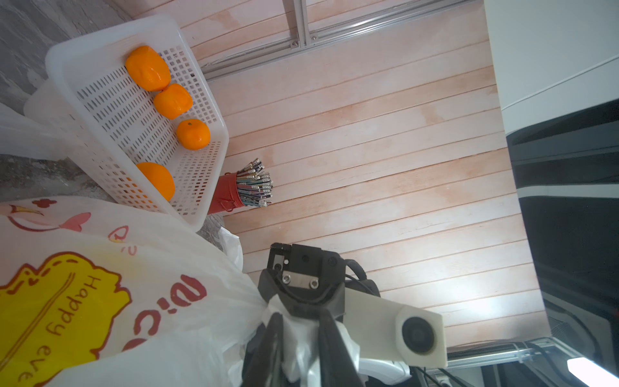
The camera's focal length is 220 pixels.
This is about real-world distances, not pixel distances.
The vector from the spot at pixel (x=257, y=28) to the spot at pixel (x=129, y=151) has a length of 46.7 centimeters.
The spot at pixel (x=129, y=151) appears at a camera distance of 38.2 centimeters.
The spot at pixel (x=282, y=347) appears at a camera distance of 8.2 centimeters.
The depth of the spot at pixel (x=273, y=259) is 18.5 centimeters.
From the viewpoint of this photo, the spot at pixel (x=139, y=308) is 14.3 centimeters away.
